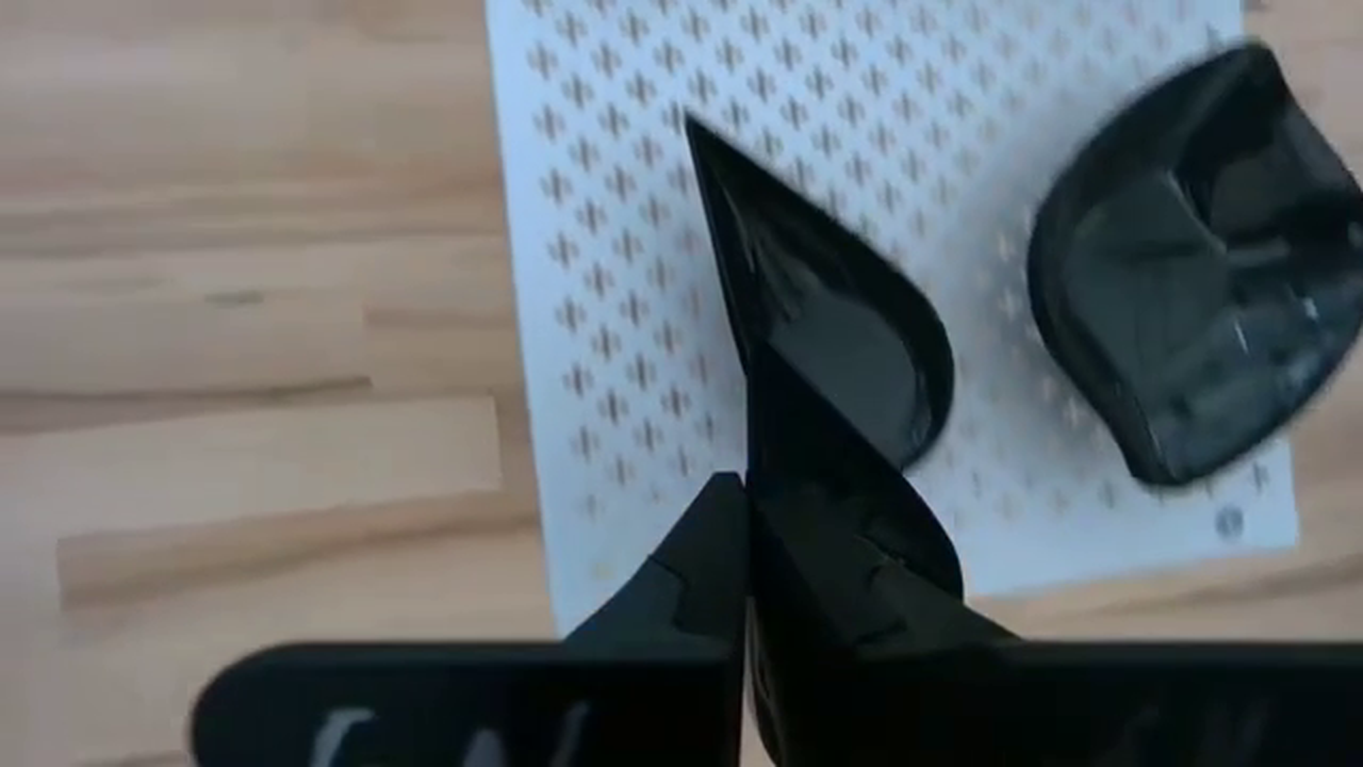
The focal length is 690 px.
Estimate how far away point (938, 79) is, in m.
0.187
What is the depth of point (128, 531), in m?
0.279
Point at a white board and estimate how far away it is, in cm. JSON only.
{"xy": [618, 254], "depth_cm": 17.4}
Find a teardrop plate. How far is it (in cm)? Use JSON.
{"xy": [820, 339], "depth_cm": 16.3}
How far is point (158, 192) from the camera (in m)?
0.282
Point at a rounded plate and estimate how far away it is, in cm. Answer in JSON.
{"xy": [1193, 254], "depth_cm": 16.4}
